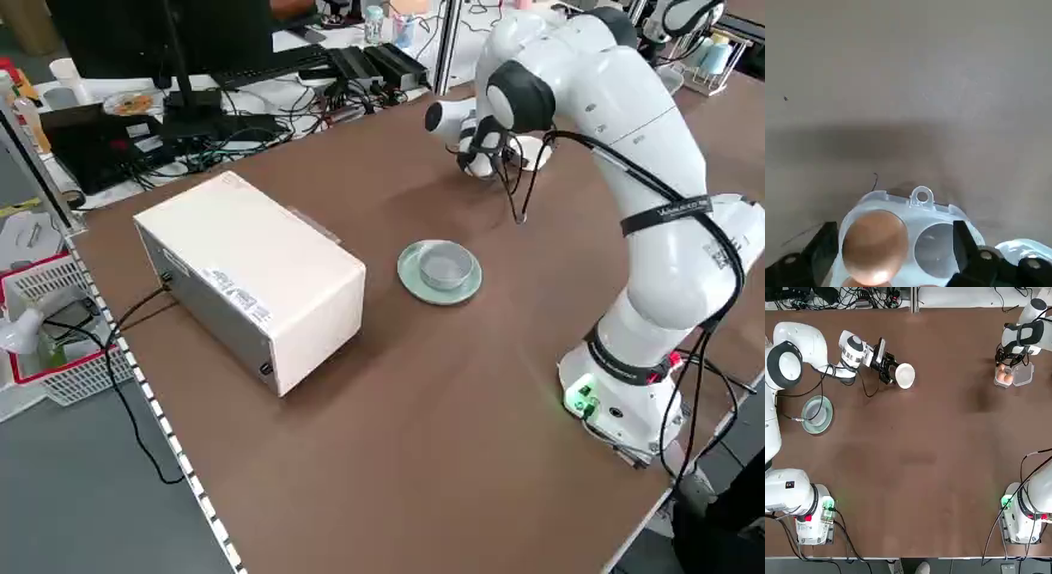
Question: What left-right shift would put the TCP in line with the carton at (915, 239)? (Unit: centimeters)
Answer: I'd say 1.2 cm right.

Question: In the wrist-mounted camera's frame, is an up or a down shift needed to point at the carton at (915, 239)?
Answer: It's down.

